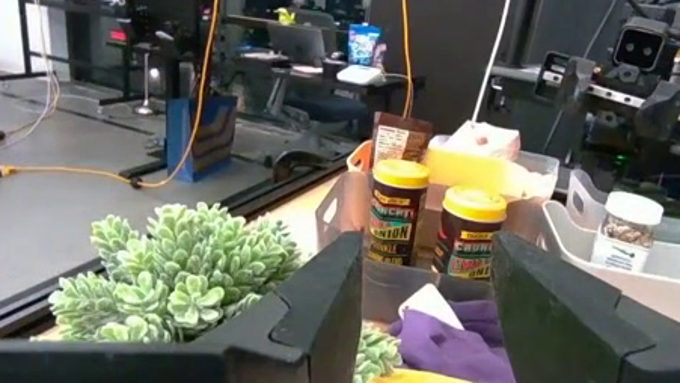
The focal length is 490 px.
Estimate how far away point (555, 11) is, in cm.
177.3
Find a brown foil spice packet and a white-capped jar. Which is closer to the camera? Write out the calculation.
Brown foil spice packet: at (401, 134), depth ≈ 57.4 cm
White-capped jar: at (626, 232), depth ≈ 42.5 cm
Comparison: 42.5 < 57.4
Closer to the camera: white-capped jar
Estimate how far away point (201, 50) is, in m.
2.39
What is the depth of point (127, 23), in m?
2.45
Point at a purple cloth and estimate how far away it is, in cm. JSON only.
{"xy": [448, 352], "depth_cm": 32.5}
